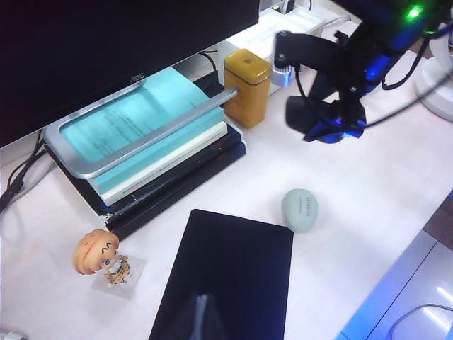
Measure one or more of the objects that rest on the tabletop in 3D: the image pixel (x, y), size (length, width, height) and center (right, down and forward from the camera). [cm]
- pumpkin figurine: [96, 251], [5.7, 4.4, 12.6], [-15.9, 13.1, 43.9] cm

